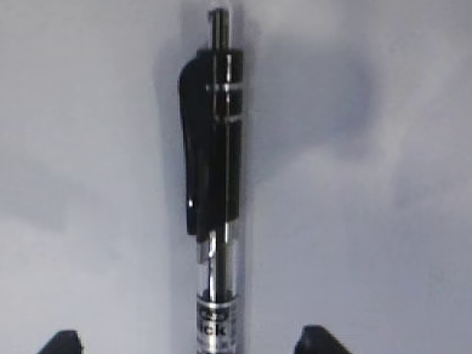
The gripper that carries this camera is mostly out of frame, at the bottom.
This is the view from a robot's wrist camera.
- Tell me the horizontal and vertical moves to align the end effector with the pen near (x=209, y=80). In inches, please.
- 0 inches right / 2 inches up
- Question for the scene: gripper goes 0.8 inches ahead in its facing direction — is the pen near (x=209, y=80) still beyond it?
- yes
